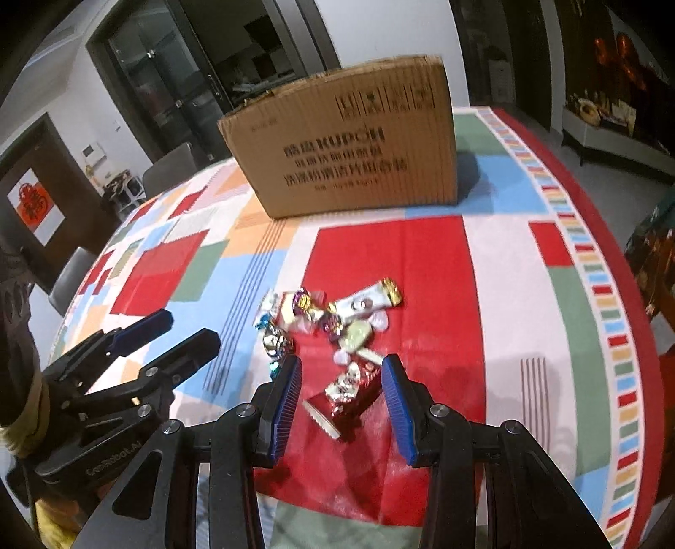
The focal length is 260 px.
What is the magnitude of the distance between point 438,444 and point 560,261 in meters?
0.212

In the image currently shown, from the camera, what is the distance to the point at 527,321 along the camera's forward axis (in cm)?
15.8

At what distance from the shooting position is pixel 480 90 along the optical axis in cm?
209.3

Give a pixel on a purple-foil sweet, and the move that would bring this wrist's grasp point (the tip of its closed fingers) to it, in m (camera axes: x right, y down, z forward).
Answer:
[306, 303], offset (-0.030, -0.026, 0.081)

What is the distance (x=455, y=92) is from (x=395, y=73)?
122.3cm

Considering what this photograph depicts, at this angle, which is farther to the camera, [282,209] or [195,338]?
[282,209]

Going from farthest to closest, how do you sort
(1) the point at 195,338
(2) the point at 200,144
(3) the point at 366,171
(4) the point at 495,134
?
(2) the point at 200,144, (4) the point at 495,134, (3) the point at 366,171, (1) the point at 195,338

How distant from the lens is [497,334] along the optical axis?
16.2 cm

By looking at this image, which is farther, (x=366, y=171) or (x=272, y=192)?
(x=272, y=192)

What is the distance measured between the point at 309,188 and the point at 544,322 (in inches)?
10.33

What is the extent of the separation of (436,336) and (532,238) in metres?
0.141

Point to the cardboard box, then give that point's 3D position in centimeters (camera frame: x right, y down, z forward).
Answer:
[349,144], at (0.8, -13.6, 21.4)

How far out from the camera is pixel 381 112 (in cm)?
18.1

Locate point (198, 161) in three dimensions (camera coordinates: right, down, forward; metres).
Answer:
(-0.504, -0.460, 0.739)

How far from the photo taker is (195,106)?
1.194m

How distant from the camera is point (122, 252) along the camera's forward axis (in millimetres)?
563

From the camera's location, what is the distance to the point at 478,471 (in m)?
0.115

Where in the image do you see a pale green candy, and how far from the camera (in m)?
(356, 335), 0.188 m

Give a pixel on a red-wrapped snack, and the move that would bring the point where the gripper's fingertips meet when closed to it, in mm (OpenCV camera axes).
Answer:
(346, 400), offset (2, 32, 23)

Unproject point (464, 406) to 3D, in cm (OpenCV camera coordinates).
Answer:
(7.9, 7.4, 14.3)

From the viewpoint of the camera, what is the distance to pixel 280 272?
26.8cm
